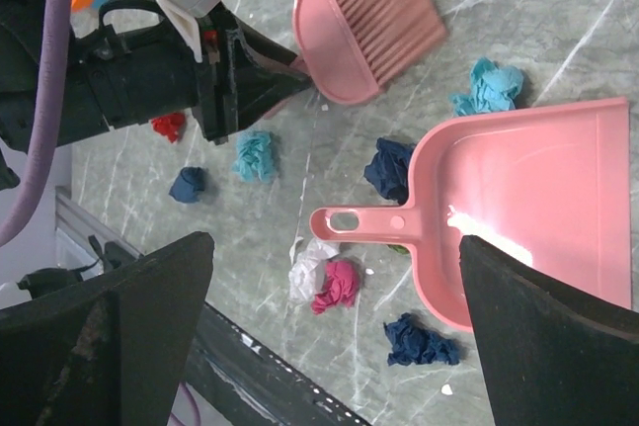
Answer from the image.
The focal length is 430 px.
<question>If a visual-servo error is the pink hand brush seen at (367, 21)'s pixel position minus the pink dustpan seen at (519, 172)'s, does the x part of that error point left or right?</question>
<answer>left</answer>
<question>If the image's left-right axis were reversed, which side of the pink hand brush seen at (367, 21) would the pink dustpan seen at (519, 172) be on: right or left?</question>
<answer>left</answer>
